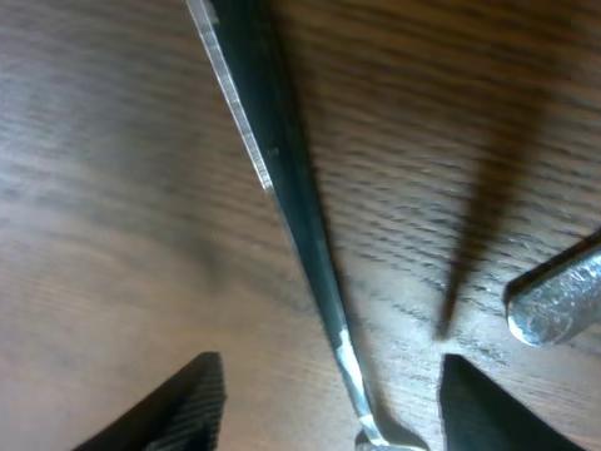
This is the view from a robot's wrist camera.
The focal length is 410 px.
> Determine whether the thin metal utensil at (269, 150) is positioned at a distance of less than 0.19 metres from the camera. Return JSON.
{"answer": true}
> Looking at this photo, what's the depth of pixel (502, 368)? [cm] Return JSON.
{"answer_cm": 10.1}
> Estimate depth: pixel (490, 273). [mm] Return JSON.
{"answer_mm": 87}
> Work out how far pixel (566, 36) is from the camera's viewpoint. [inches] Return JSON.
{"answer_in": 2.4}
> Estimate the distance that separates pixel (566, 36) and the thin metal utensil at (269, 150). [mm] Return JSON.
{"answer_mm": 55}
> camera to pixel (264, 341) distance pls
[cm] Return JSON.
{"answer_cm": 11.5}
